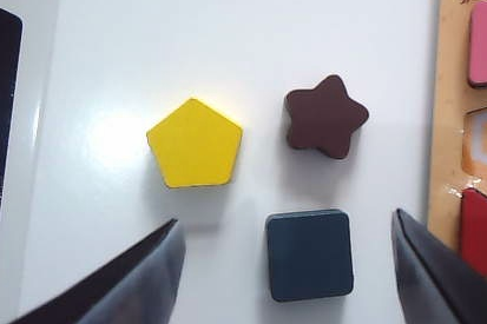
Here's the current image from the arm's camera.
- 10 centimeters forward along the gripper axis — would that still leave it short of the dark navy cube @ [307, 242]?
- No
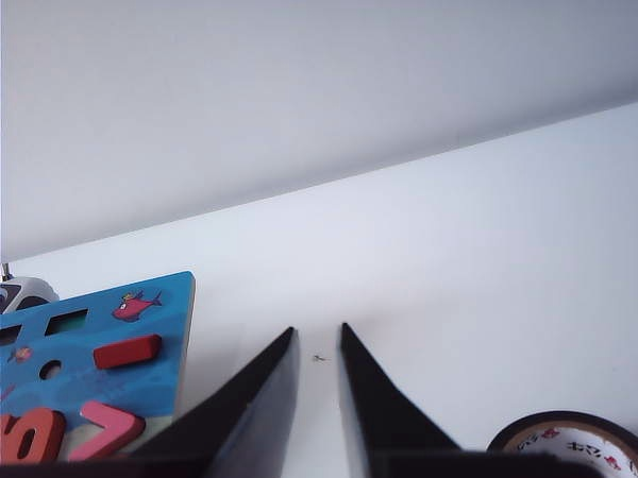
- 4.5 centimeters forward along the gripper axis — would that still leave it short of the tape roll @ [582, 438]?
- No
